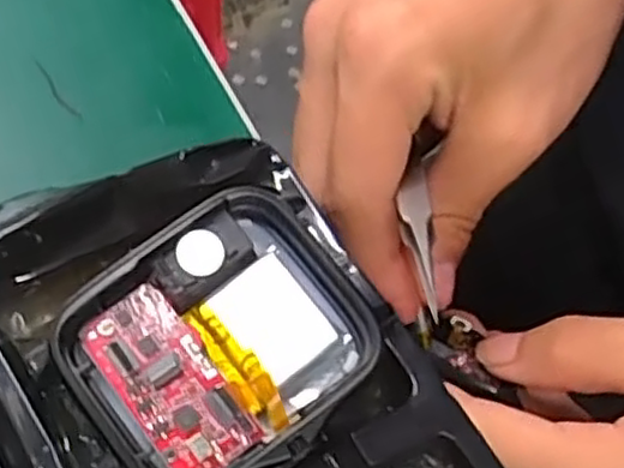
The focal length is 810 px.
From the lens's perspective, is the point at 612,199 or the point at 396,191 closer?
the point at 396,191

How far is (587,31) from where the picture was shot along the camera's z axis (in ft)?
0.800

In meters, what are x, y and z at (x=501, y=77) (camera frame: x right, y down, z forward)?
(0.050, -0.041, 0.234)

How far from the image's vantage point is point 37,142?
0.636 feet

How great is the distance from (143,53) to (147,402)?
0.407ft

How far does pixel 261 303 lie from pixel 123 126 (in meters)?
0.093

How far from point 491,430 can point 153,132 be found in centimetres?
11.8

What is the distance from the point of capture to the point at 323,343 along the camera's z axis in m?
0.122

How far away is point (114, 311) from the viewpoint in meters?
0.121

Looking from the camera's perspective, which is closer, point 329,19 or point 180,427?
point 180,427

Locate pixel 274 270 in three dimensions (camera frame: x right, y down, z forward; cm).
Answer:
(-0.6, 0.6, 12.6)

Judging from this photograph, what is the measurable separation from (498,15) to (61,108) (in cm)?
11.6

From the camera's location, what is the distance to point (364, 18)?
22.6 cm

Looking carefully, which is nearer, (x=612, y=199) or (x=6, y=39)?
(x=6, y=39)

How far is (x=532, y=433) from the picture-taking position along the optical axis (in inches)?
8.50

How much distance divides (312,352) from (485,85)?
0.133 m

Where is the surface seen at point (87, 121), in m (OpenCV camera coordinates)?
(-0.056, -0.027, 0.200)

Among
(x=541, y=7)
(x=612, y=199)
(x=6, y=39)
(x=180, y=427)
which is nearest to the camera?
(x=180, y=427)

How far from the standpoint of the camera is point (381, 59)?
0.220 meters

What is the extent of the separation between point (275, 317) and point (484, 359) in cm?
14.7

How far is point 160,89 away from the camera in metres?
0.209

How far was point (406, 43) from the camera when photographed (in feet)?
0.722

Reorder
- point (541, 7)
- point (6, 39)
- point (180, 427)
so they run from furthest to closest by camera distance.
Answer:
point (541, 7) > point (6, 39) > point (180, 427)
